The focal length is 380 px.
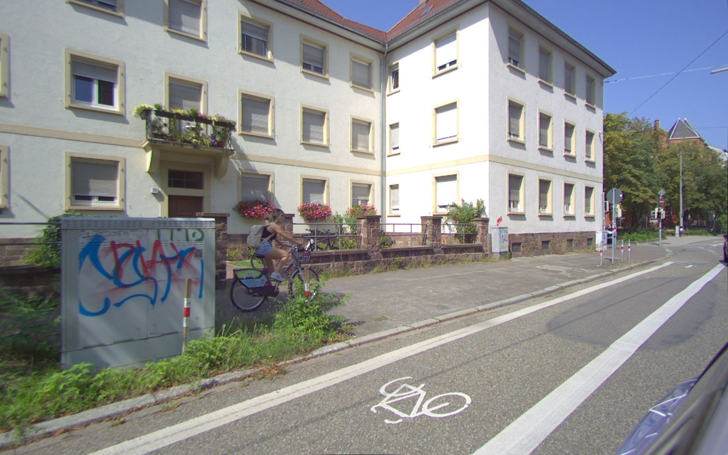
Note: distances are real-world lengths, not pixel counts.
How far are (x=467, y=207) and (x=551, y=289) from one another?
6.20 m

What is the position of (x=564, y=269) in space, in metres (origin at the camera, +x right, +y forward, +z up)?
(6.60, 12.07, -1.43)

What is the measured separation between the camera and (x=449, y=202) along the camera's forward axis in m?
16.4

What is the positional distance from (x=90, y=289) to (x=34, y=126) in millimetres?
10359

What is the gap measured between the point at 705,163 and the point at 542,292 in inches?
2713

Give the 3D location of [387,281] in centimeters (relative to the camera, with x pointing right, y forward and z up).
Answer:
(71, 932, -139)

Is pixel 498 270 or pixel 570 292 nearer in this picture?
pixel 570 292

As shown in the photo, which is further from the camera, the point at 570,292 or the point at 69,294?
the point at 570,292

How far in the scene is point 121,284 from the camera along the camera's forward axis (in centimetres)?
381

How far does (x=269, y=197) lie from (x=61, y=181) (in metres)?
6.72

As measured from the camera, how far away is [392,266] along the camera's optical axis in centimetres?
1130

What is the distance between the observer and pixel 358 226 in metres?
11.0

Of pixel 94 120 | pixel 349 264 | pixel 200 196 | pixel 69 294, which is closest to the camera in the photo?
pixel 69 294

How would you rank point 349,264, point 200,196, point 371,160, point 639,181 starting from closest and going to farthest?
point 349,264 < point 200,196 < point 371,160 < point 639,181

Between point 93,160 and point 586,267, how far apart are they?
53.7 ft

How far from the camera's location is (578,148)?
782 inches

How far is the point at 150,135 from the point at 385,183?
10.9m

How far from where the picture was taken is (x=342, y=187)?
17.7 metres

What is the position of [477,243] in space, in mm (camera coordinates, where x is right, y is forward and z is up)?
(4431, 14091, -736)

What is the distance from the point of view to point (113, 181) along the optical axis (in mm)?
12155

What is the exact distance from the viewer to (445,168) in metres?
16.4

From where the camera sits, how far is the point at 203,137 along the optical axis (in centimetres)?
1295

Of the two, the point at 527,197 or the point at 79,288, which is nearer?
the point at 79,288
